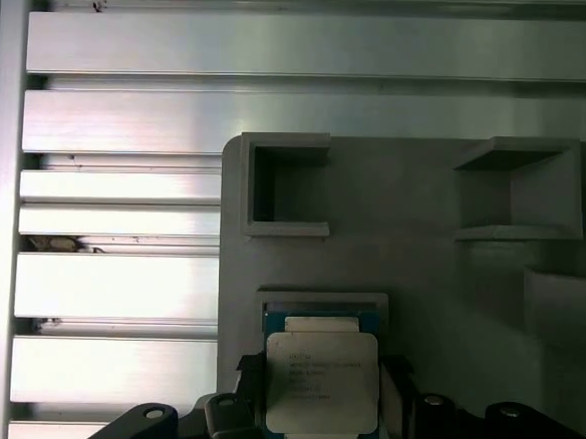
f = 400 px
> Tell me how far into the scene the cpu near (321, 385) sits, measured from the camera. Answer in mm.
144
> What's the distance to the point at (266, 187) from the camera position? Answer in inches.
6.7
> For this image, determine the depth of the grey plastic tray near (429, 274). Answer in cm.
18.1
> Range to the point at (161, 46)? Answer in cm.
19.4
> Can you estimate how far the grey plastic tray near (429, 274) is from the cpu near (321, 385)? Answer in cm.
7.3
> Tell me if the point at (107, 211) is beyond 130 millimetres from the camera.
Yes
